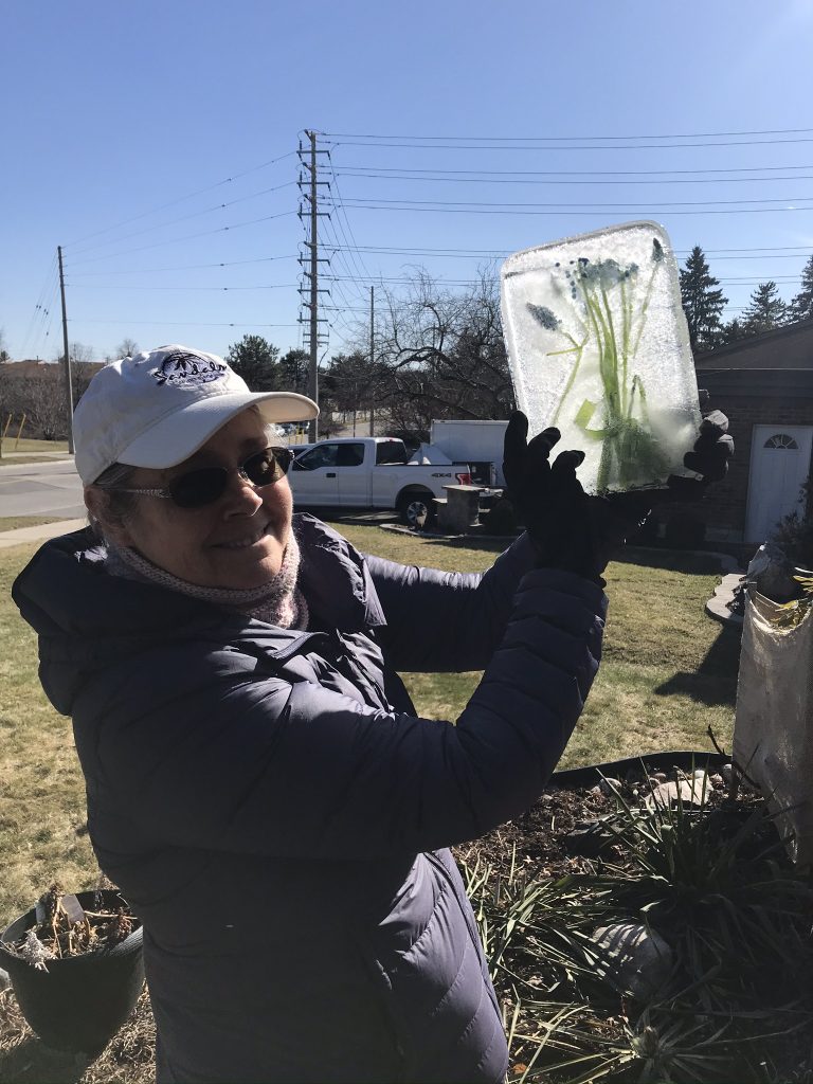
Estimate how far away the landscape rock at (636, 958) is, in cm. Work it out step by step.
Endpoints: (595, 950), (671, 950)
Real size ≈ 24.7 cm
Size in the image = 671 − 595 = 76 px
Focal length ≈ 760 px
Distance from the camera = focal length × real size / size in the image = 760 × 24.7 / 76 = 247.0 cm
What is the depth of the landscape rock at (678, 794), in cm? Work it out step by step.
Endpoints: (644, 797), (710, 793)
Real size ≈ 28.8 cm
Size in the image = √((710 − 644)² + (797 − 793)²) = 66 px
Distance from the camera = focal length × real size / size in the image = 760 × 28.8 / 66 = 331.6 cm
